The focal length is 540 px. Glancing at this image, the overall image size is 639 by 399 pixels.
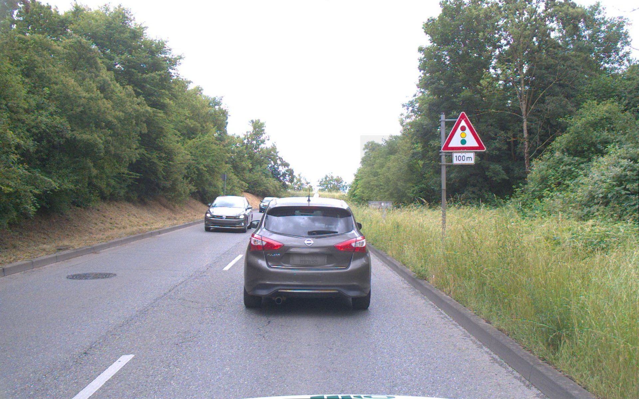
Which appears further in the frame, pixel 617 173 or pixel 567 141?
pixel 567 141

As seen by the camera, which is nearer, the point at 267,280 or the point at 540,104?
the point at 267,280

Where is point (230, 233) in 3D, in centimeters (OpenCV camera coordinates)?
(-379, 142, 2157)

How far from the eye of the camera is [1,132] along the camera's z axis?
1111 centimetres

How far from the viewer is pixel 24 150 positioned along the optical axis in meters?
12.9

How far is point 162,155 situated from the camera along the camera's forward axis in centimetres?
2888

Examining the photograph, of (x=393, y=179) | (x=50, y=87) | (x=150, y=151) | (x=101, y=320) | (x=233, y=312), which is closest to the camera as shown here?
(x=101, y=320)

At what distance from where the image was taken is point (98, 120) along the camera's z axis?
50.3ft

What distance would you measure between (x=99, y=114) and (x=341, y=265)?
10.9 meters

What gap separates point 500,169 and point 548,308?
25.0 metres

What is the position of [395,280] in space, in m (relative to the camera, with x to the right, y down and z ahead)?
(1.36, 1.54, 10.34)

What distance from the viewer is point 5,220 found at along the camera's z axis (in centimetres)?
1161

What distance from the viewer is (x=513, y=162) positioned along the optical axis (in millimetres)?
31455

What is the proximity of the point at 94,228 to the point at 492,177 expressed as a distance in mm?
23017

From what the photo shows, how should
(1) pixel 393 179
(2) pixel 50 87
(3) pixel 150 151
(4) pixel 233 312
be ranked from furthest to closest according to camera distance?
(3) pixel 150 151 → (1) pixel 393 179 → (2) pixel 50 87 → (4) pixel 233 312

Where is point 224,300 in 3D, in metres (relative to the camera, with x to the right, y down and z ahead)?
(-1.49, 1.49, 8.02)

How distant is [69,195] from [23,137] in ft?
15.1

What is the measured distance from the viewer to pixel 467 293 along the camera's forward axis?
741 cm

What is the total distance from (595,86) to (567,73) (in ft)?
5.95

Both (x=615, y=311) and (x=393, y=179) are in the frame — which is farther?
(x=393, y=179)

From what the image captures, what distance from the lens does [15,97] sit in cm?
1291

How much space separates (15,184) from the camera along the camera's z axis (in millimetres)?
11376

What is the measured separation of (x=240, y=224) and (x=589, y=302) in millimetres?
18620
